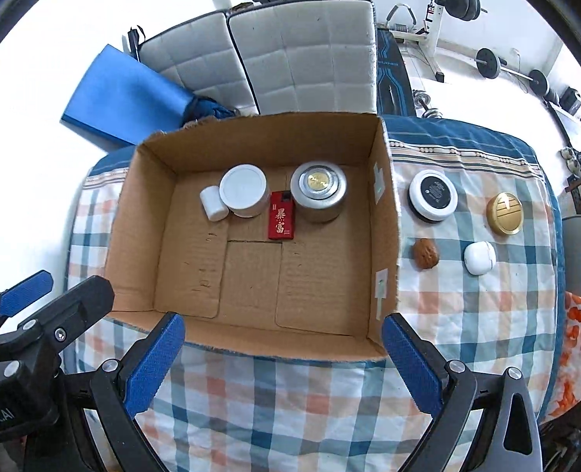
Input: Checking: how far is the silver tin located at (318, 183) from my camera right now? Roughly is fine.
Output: Roughly 27 cm
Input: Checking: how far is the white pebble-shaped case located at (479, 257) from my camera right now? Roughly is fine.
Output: Roughly 25 cm
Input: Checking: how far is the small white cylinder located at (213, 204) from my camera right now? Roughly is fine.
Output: Roughly 32 cm
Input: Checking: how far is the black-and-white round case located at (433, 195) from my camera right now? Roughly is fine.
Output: Roughly 28 cm
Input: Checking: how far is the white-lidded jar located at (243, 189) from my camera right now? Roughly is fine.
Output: Roughly 31 cm
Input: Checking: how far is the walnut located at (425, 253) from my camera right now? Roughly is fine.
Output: Roughly 27 cm
